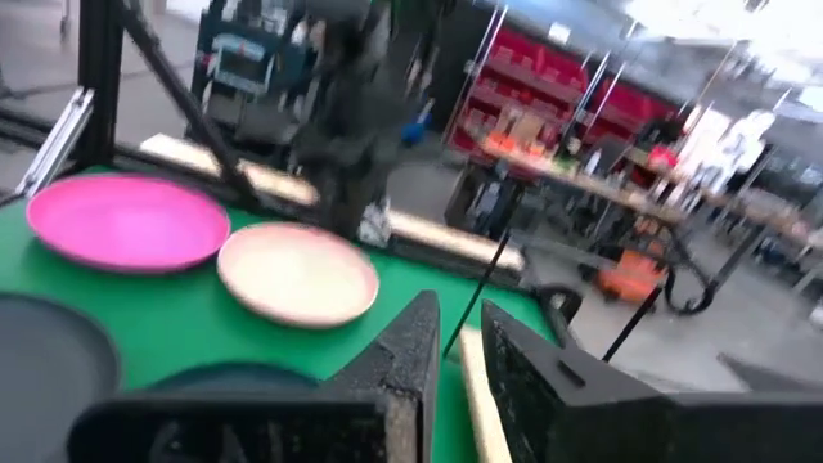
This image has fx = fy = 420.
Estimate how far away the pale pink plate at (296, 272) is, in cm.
47.9
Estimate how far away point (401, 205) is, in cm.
306.9
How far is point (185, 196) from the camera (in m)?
0.549
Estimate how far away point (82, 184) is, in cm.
48.4
